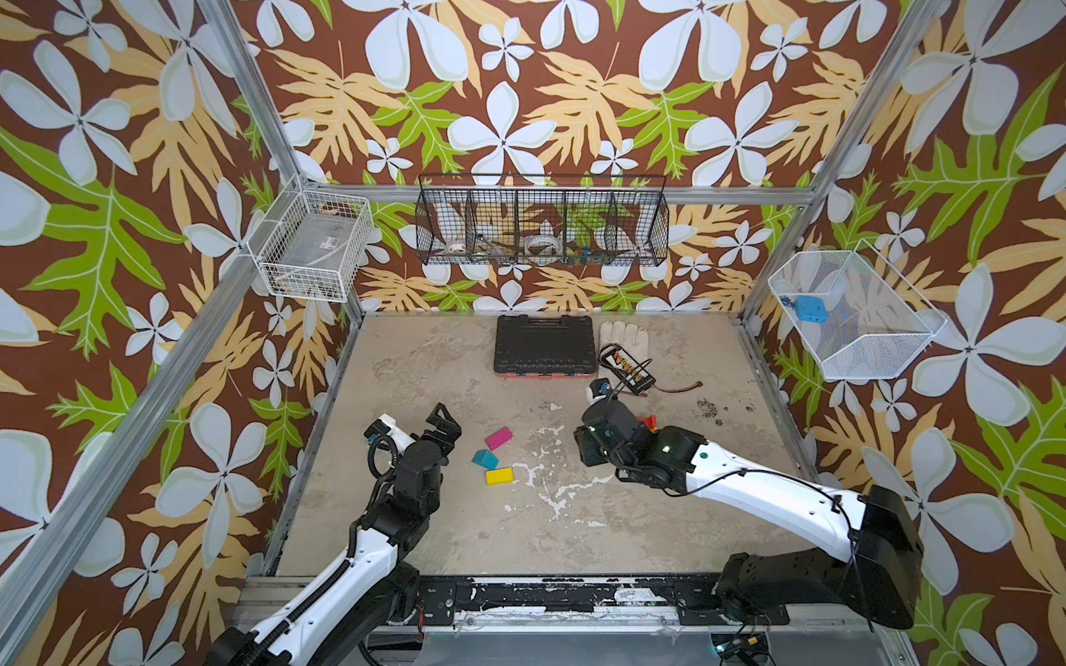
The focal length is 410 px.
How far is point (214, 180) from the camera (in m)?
0.700
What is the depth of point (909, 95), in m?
0.733
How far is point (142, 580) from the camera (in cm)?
56.1
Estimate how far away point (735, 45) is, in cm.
73.8
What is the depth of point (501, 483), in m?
0.914
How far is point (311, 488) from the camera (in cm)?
90.2
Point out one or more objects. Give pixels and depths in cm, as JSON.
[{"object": "yellow rectangular wood block", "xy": [493, 477], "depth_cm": 90.7}, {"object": "teal wood block", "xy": [485, 458], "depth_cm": 91.4}, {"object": "magenta wood block", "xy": [503, 436], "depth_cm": 97.0}, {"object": "white tape roll", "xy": [541, 245], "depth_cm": 100.6}, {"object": "black plastic tool case", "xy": [563, 347], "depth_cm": 109.8}, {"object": "black wire basket", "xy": [484, 218], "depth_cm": 99.0}]
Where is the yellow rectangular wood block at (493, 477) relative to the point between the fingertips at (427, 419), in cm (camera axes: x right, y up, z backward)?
12.7, -14.2, -8.1
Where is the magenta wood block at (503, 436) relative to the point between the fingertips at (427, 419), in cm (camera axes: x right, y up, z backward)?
14.6, -6.4, -14.3
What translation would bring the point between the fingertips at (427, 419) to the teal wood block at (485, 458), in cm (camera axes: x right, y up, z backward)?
10.9, -10.3, -8.8
